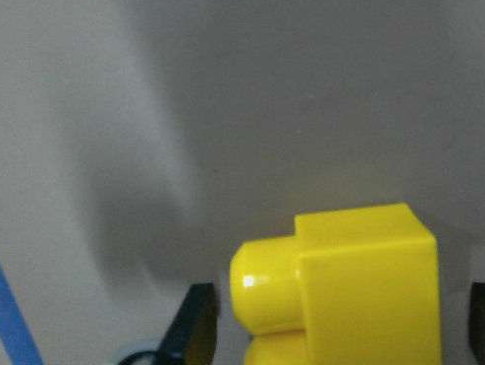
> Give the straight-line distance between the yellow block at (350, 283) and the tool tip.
0.040m
